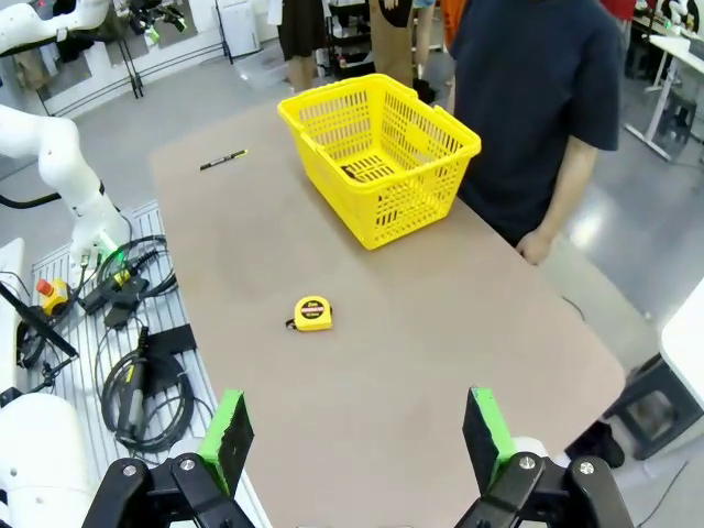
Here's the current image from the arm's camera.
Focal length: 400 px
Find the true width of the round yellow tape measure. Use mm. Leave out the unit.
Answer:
61
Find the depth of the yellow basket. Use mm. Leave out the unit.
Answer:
902
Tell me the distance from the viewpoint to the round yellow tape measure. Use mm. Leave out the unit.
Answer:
643
